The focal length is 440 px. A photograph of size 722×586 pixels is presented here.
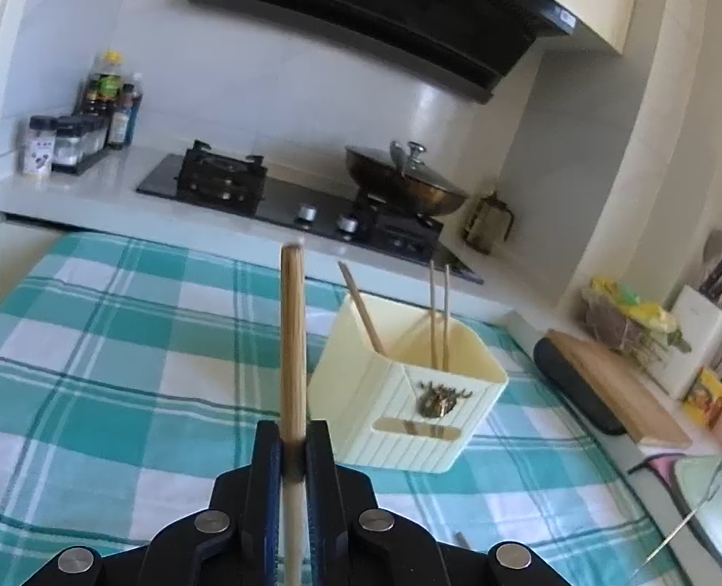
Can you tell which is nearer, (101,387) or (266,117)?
(101,387)

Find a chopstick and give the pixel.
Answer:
(292, 349)

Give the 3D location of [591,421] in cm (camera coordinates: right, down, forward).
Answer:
(37.9, 19.6, 62.3)

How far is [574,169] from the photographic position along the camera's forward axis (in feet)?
3.537

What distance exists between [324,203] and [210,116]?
0.408 m

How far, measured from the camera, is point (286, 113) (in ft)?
3.770

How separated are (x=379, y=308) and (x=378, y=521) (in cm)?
39.5

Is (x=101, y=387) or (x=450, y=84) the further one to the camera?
(x=450, y=84)

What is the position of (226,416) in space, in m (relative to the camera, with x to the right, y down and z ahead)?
(-0.126, 0.117, 0.394)

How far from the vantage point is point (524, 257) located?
1.217m

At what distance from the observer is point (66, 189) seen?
23.87 inches

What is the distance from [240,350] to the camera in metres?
0.497

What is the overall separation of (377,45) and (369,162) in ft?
1.252

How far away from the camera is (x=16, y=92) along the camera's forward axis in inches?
20.13

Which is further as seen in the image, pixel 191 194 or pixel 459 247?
pixel 459 247

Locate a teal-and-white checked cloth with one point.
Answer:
(63, 414)

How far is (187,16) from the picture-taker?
37.39 inches

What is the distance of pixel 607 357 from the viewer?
817 millimetres

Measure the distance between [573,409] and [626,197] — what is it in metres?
0.612
